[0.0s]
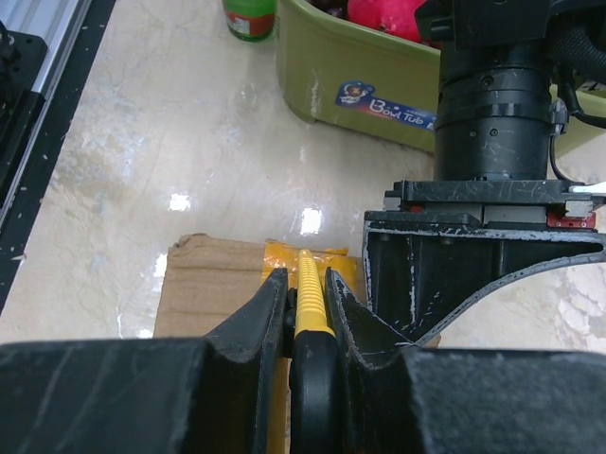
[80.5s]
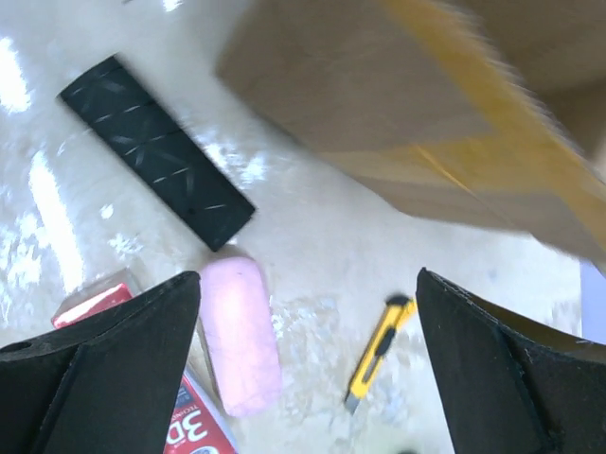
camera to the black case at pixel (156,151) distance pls That's 28.5 centimeters.
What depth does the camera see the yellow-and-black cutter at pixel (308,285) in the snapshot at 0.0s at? Approximately 12.3 centimeters.
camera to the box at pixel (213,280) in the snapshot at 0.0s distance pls Roughly 20.1 centimeters.
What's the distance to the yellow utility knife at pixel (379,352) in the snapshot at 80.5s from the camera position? 42.2 centimeters from the camera.
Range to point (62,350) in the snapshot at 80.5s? The depth is 7.0 centimeters.
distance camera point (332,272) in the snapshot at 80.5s Roughly 39.6 centimeters from the viewpoint.
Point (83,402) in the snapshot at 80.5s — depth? Depth: 7.4 centimeters.
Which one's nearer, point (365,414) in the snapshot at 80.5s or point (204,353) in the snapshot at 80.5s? Point (204,353) in the snapshot at 80.5s is closer.
